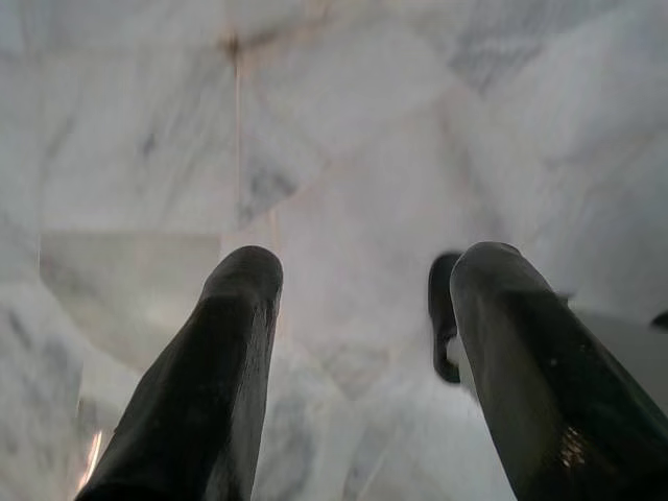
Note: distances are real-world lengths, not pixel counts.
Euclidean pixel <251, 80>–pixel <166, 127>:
0.17 metres
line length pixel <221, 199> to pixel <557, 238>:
0.52 metres
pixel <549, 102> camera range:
0.60 metres
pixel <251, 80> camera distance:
0.67 metres
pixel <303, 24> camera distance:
0.65 metres
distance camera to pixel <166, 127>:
0.70 metres
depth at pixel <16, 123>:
0.79 metres
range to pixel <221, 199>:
0.67 metres
